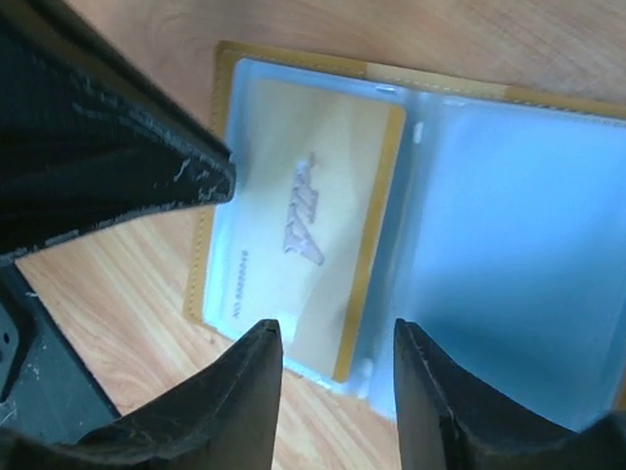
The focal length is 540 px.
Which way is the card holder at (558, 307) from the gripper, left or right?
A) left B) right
B) right
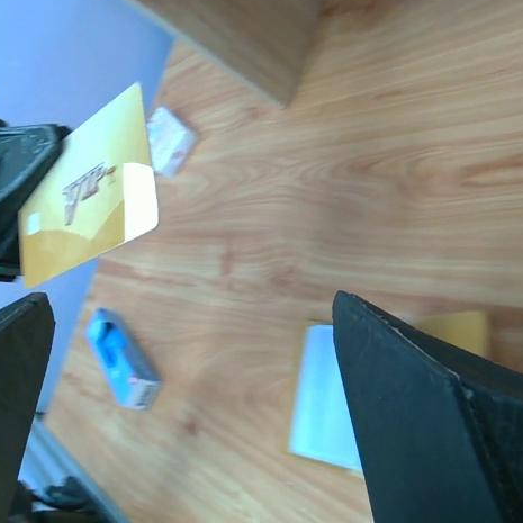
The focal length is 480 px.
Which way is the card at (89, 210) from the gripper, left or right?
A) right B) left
B) left
